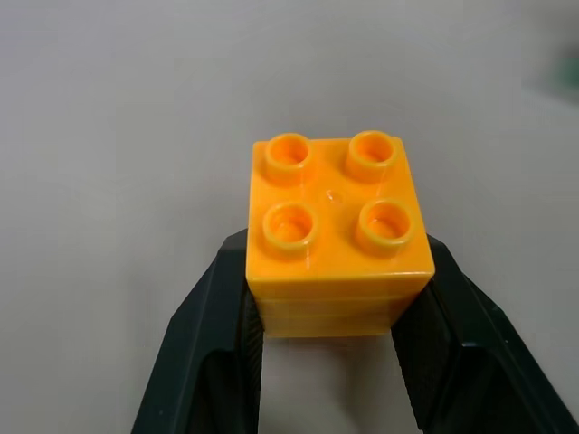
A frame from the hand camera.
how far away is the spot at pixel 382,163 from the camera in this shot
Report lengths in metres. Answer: 0.070 metres
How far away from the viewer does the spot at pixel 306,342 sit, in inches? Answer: 3.4 inches
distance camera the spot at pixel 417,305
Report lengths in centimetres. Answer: 6.9 centimetres
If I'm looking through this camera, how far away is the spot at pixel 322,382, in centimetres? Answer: 8.3 centimetres
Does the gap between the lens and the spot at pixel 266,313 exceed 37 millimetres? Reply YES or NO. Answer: YES
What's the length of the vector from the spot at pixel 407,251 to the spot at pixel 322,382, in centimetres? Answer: 4.0 centimetres
